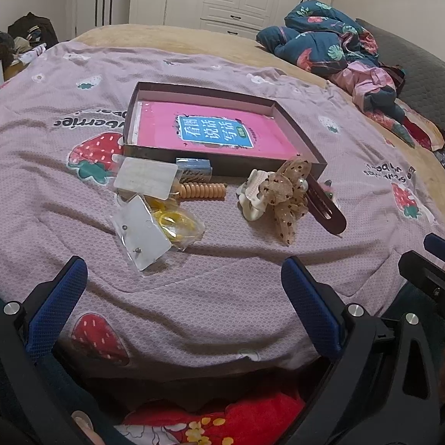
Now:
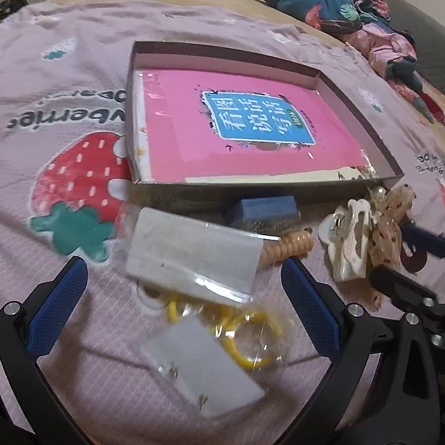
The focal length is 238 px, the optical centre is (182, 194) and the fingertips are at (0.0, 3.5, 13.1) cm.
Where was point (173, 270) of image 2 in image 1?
[136, 182]
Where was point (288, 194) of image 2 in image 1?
[206, 159]
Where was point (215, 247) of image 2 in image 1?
[157, 171]
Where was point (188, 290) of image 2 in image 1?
[141, 192]
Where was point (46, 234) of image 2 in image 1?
[75, 168]
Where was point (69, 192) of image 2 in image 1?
[90, 156]
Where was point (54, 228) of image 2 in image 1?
[80, 167]
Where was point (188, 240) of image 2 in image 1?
[145, 169]
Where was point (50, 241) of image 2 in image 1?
[77, 172]
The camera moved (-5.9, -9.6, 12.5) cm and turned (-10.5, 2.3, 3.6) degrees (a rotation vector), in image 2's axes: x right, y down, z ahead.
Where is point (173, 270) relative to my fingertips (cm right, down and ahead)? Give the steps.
In image 1: (136, 182)
Lens distortion: small
Corrected for the turn = (136, 182) rotated by (10.5, -2.3, -3.6) degrees = (123, 140)
Disparity in y = 140 - 270 = -130 px
Pixels from centre = 140 - 194 = -54 px
Depth = (focal length * move down - pixels from centre * move ahead) / disparity = (238 * (-9.6) - (-54) * 12.5) / (-130) = (-2284.8 - (-675)) / (-130) = -1609.8 / (-130) = 12.4 cm
Right of the camera = (x - centre x) * depth / focal length = (173 - 182) * 12.4 / 238 = -0.5 cm
Down from the camera = (y - centre y) * depth / focal length = (270 - 194) * 12.4 / 238 = 4.0 cm
From the fingertips = (right, down, depth) - fingertips = (-0.5, 4.0, 12.4) - (0.0, 3.5, 13.1) = (-0.5, 0.5, -0.7) cm
Between the fingers? yes
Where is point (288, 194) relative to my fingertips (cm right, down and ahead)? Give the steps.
In image 1: (206, 159)
Lens distortion: too large to triangulate
Estimated depth: about 15.8 cm
Right of the camera: about 7.6 cm
Down from the camera: about 0.0 cm
From the fingertips = (right, down, depth) - fingertips = (7.6, 0.0, 15.8) - (0.0, 3.5, 13.1) = (7.6, -3.5, 2.7) cm
Between the fingers? no
